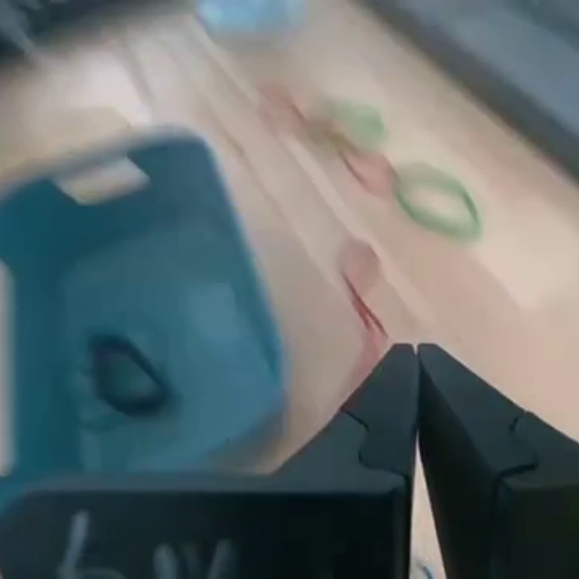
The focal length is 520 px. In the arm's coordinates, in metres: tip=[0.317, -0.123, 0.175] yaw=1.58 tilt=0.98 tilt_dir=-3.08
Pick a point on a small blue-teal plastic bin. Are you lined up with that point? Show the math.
Small blue-teal plastic bin: pixel (131, 267)
Spot straight below the gripper: (405, 540)
Error right in the image ≈ -0.180 m
Error up in the image ≈ 0.170 m
Image right, in the arm's axes = (cos(yaw), sin(yaw)) = (cos(1.58), sin(1.58)) = (-0.009, 1.000)
Image up, in the arm's axes = (-sin(yaw), cos(yaw)) = (-1.000, -0.009)
Move = error right * image right + error up * image up = -0.180 * (-0.009, 1.000) + 0.170 * (-1.000, -0.009) = (-0.168, -0.182) m
New position = tip + move = (0.317, -0.123) + (-0.168, -0.182) = (0.149, -0.305) m
Distance to move = sqrt((-0.168)^2 + (-0.182)^2) = 0.248 m
Lined up (within 0.02 m)? 0.248 >= 0.02, so no
